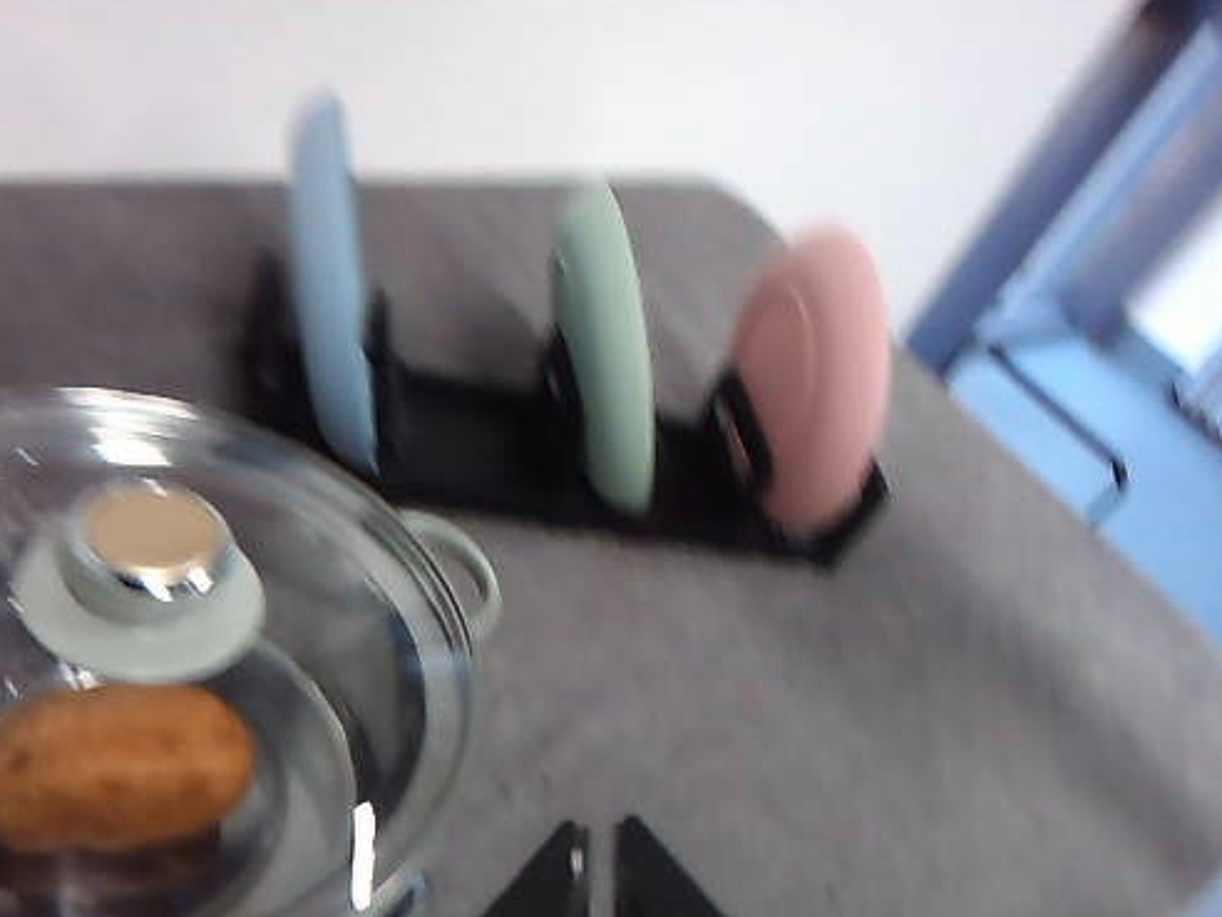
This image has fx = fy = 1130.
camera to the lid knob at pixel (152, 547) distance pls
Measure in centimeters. 33.5 centimeters
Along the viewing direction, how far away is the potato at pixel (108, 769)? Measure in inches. 15.3 inches
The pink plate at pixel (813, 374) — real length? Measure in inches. 6.6 inches
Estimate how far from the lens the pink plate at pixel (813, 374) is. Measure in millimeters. 678 millimeters
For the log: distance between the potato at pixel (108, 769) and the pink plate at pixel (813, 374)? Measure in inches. 17.8 inches
